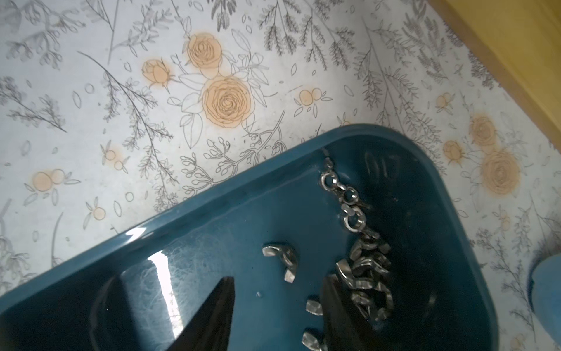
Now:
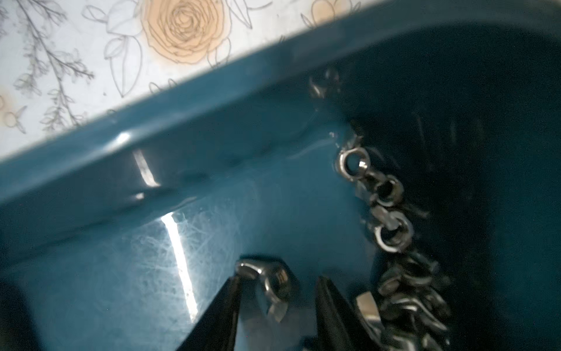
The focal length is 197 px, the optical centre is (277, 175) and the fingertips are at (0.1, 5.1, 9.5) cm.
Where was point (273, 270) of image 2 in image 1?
[285, 250]
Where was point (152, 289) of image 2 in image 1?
[209, 269]
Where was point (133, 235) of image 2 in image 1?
[197, 233]
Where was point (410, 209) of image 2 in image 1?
[362, 205]
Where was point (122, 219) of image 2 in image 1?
[193, 224]
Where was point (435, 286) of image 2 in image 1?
[381, 250]
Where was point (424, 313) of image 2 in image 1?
[376, 266]
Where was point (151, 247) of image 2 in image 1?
[209, 240]
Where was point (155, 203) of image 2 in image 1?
[214, 212]
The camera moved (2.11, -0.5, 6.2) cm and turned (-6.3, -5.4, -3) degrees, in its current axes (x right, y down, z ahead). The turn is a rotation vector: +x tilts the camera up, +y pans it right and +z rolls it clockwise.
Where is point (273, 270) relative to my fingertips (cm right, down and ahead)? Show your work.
Same point in image 1: (285, 250)
Lens distortion: small
Without the rotation = (285, 250) rotated by (6.3, 5.4, 3) degrees = (300, 227)
Disparity in y = 227 - 270 = -43 px
Pixels from centre = 227 - 175 = 52 px
Depth = (focal length · move down - pixels from centre · move ahead) / disparity = (197 · (-0.5) - 52 · 6.2) / (-43) = (-98.5 - 322.4) / (-43) = -420.9 / (-43) = 9.8 cm
Right of the camera ≈ -0.2 cm
Down from the camera ≈ 4.4 cm
From the fingertips = (right, down, depth) - fingertips = (-0.2, 4.4, 9.8) - (0.1, 5.1, 9.5) = (-0.3, -0.7, 0.3) cm
Would closing now pinch that exact spot? maybe
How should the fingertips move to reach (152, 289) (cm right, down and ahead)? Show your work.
Same point in image 1: (209, 269)
Lens distortion: small
Without the rotation = (209, 269) rotated by (6.3, 5.4, 3) degrees = (228, 239)
Disparity in x = 228 - 152 = 76 px
Pixels from centre = 228 - 277 = -49 px
Depth = (focal length · move right - pixels from centre · move ahead) / disparity = (197 · 2.11 - (-49) · 6.2) / 76 = (415.67 - (-303.8)) / 76 = 719.47 / 76 = 9.5 cm
Right of the camera ≈ -6.0 cm
Down from the camera ≈ 5.1 cm
From the fingertips = (right, down, depth) - fingertips = (-6.0, 5.1, 9.5) - (0.1, 5.1, 9.5) = (-6.1, 0.0, 0.0) cm
Would closing now pinch that exact spot? no
